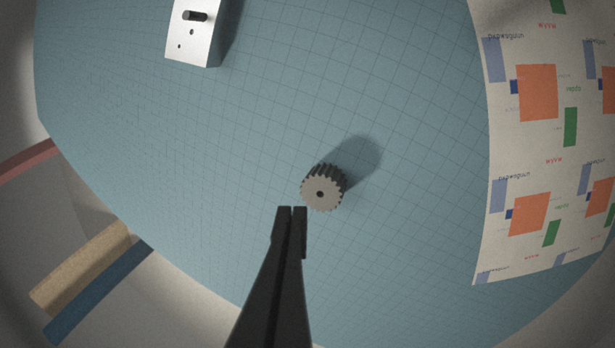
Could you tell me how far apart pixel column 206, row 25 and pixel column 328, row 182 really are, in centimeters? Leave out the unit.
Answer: 15.9
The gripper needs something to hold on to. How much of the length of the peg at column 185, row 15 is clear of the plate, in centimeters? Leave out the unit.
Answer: 2.1
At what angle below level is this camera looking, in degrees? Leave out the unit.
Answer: 59
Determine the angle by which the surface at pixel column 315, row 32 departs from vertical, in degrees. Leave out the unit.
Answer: 90
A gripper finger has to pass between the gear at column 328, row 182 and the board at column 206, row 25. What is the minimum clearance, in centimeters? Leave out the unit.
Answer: 12.1
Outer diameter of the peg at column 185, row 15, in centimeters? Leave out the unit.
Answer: 0.9
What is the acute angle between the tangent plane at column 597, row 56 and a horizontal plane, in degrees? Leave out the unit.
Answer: 0
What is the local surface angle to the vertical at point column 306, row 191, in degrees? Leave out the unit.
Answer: 90
